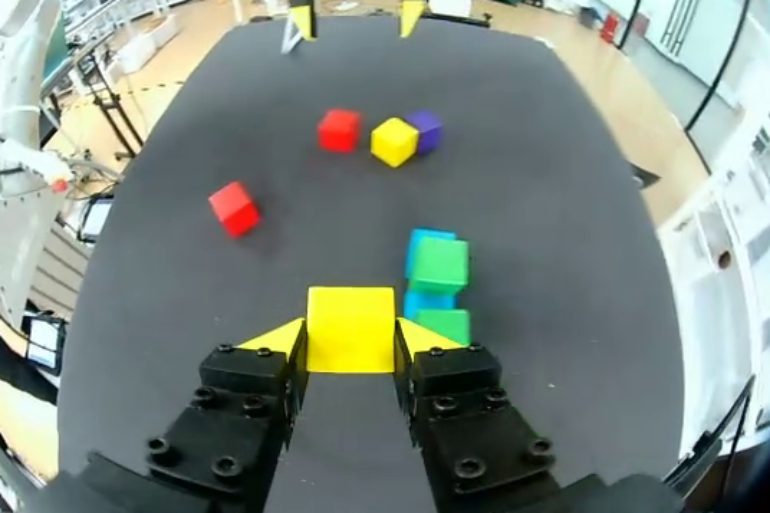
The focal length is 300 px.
Prompt: With the gripper opened to 31 millimetres, will the yellow cube @ (395, 140) fit between the fingers?
A. No
B. Yes
Response: A.

Prompt: Tell me which of the red cube @ (232, 204) and the yellow cube @ (395, 140) is more distant from the lens.
A. the red cube
B. the yellow cube
Response: B.

